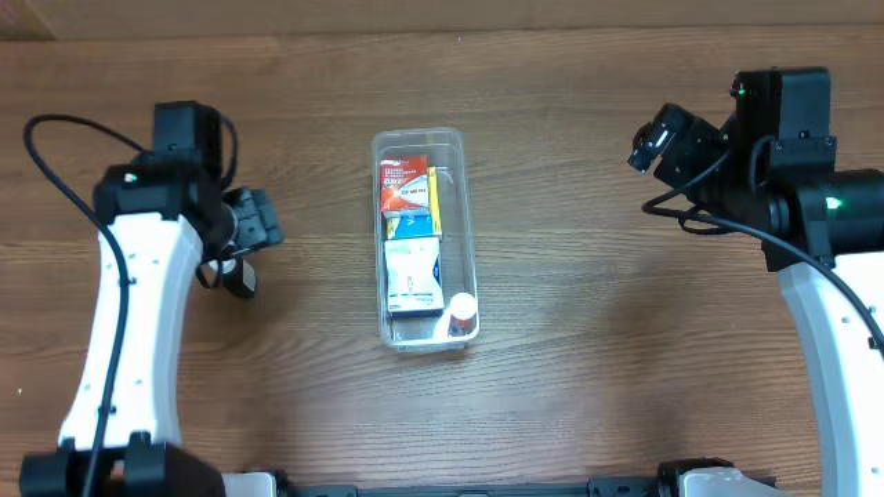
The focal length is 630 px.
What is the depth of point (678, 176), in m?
0.59
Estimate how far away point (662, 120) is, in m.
0.60
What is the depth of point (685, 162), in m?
0.59
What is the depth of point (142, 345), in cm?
43.3
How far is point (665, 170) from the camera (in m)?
0.59
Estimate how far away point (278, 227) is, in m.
0.71
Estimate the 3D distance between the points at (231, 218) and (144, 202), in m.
0.15
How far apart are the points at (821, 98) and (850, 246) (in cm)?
11.5
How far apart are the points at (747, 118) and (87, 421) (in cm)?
52.0
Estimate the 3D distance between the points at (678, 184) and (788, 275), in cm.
17.3
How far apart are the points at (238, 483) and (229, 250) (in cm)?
23.8
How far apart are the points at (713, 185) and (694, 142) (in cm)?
5.5
